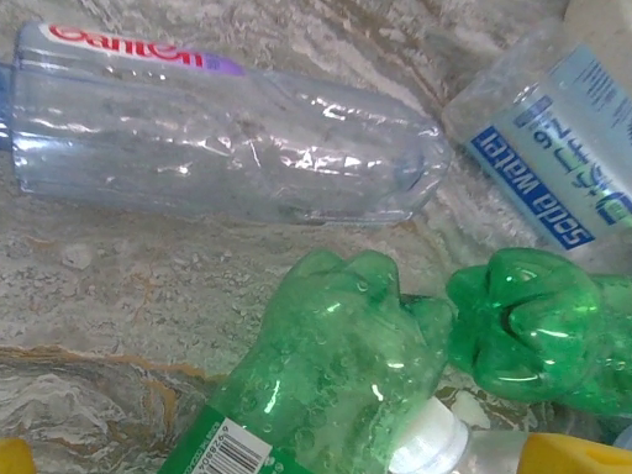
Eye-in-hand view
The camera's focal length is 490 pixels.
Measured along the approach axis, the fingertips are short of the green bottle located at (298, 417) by 3.5 centimeters.
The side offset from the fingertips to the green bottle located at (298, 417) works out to 0.7 centimeters right.
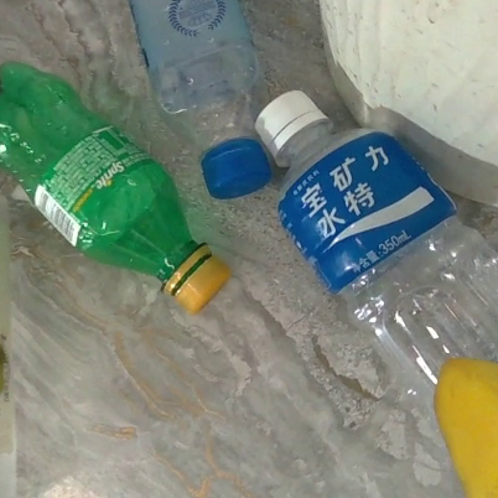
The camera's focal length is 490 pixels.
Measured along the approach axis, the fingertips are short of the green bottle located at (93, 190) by 13.5 centimeters.
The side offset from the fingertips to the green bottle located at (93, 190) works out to 4.7 centimeters left.
